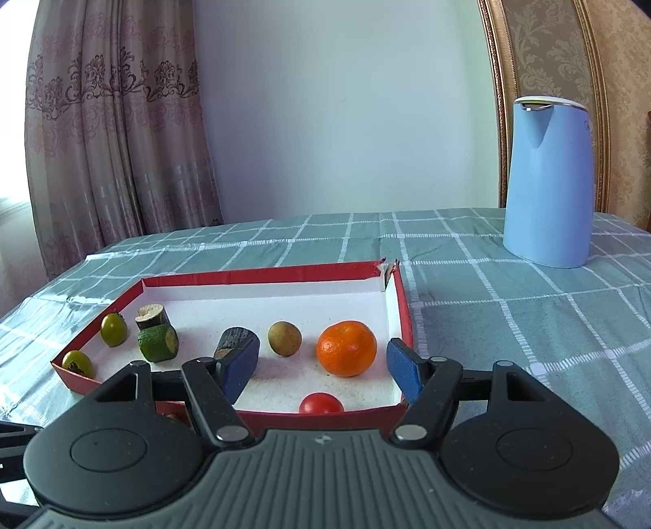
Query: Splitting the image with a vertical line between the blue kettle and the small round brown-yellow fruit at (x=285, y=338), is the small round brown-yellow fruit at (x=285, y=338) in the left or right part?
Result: left
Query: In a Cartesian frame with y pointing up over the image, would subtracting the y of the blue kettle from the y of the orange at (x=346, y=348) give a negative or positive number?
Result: negative
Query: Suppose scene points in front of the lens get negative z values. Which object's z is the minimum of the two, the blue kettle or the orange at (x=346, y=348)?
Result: the blue kettle
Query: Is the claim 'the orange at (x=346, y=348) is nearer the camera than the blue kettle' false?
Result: no
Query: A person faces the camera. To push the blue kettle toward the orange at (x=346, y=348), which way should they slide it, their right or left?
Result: right
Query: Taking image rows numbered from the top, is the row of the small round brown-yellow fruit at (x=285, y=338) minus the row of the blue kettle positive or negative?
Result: positive
